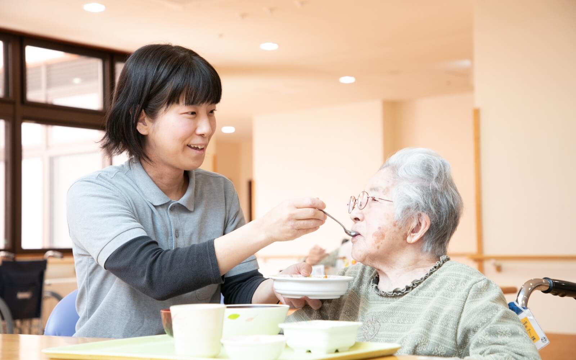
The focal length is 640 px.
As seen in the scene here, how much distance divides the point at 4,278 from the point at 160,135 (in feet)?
11.4

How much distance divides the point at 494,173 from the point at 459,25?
1.76m

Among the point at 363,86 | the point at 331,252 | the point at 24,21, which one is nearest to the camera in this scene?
the point at 331,252

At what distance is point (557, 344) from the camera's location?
4.67 metres

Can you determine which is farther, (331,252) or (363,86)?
(363,86)

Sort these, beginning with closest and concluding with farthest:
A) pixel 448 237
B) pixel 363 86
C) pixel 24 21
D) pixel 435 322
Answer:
pixel 435 322, pixel 448 237, pixel 24 21, pixel 363 86

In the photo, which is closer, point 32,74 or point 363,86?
point 32,74

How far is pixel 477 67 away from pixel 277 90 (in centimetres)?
398

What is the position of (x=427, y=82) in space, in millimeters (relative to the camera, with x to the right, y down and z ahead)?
(1846, -1290, 8414)

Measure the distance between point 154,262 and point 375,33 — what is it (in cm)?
531

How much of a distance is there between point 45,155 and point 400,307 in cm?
640

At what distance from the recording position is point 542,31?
494 cm

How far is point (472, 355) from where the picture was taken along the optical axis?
3.79 ft

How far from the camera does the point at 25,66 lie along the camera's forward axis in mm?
6449

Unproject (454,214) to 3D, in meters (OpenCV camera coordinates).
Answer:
(0.40, 0.08, 1.52)

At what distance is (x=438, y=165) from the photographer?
1.52m

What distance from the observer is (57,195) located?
7.17 meters

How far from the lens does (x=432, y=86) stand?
8.69 meters

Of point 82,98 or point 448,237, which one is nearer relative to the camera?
point 448,237

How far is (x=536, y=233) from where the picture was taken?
16.1 feet

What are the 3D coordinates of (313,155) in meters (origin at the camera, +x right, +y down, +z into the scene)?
(0.40, -0.38, 10.03)

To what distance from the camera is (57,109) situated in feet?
21.9

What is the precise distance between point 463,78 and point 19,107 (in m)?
5.33
